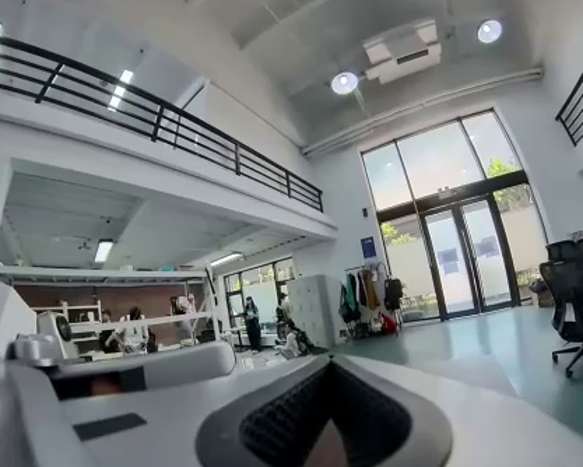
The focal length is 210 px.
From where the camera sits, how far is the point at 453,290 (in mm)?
3411

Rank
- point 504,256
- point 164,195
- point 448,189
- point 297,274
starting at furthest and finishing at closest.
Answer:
point 297,274, point 448,189, point 504,256, point 164,195

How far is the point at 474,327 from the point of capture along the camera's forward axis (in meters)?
2.485

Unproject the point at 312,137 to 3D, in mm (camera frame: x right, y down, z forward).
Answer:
(515, -2648, 5552)

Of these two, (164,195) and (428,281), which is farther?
(428,281)

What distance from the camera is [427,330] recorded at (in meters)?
3.206

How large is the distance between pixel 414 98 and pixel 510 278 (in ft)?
14.712

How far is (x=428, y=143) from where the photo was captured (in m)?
4.118

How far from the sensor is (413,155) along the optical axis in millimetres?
4313

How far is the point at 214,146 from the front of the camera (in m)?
3.169

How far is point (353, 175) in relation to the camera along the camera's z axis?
16.208 ft

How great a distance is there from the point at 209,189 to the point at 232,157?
3.469ft

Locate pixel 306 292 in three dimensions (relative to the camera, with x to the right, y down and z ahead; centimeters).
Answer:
(33.2, 136.2, 467.9)

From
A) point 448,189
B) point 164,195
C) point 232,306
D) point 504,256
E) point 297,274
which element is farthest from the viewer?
point 232,306

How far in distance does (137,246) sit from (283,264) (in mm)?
3577

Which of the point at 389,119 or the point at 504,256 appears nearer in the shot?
the point at 504,256

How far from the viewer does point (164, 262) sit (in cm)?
525.9

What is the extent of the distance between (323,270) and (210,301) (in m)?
3.205

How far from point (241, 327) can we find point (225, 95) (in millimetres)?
5718

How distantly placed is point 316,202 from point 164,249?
3.664m

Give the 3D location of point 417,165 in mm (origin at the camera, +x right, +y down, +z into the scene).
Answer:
(2851, -1641, 4218)

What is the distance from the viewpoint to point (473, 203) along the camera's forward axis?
3382mm
